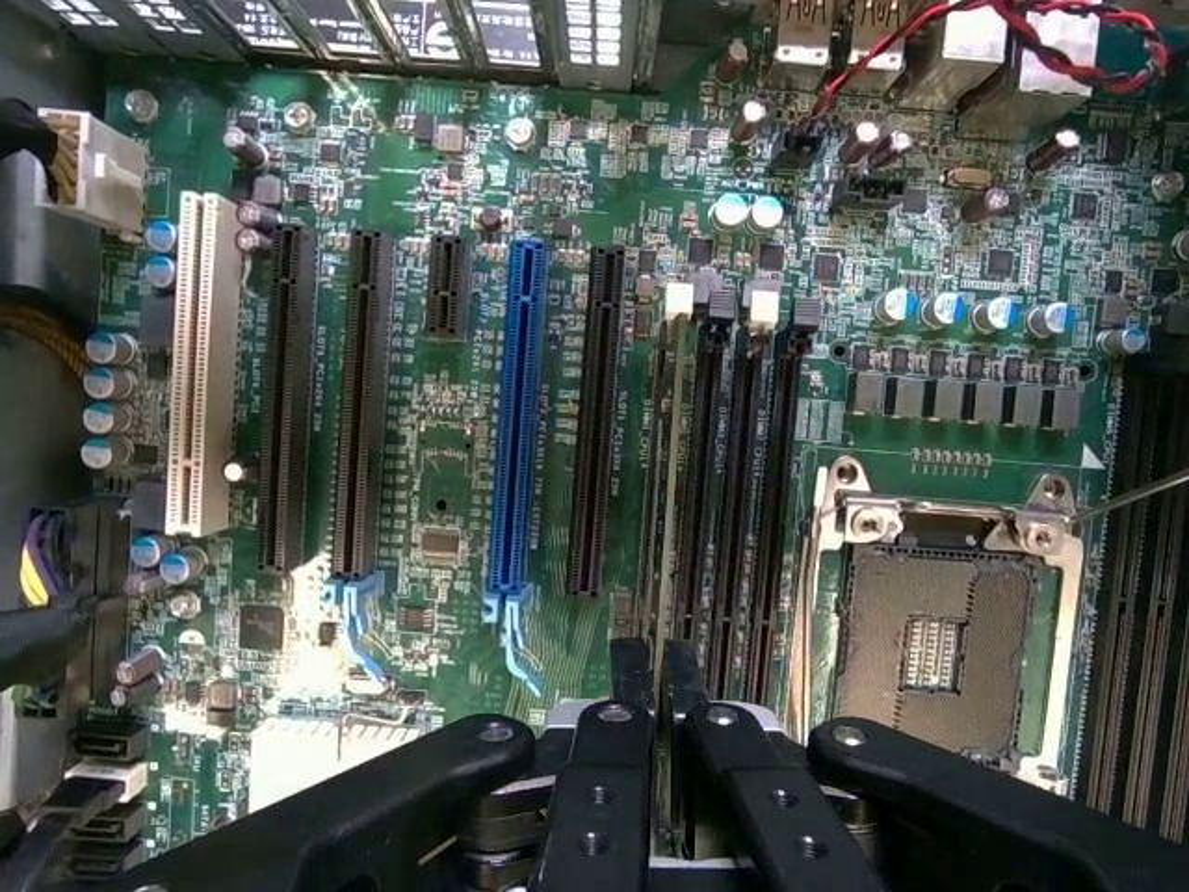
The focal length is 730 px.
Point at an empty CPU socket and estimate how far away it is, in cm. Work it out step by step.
Location: (929, 634)
Edge pixels: (813, 591), (1070, 620)
Size in the image = √((1070 − 813)² + (620 − 591)²) = 259 px
Real size ≈ 7.0 cm
Depth = focal length × real size ÷ size in the image = 730 × 7.0 ÷ 259 = 19.7 cm
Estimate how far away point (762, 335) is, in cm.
17.9
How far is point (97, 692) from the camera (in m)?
0.187
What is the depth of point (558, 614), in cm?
19.7
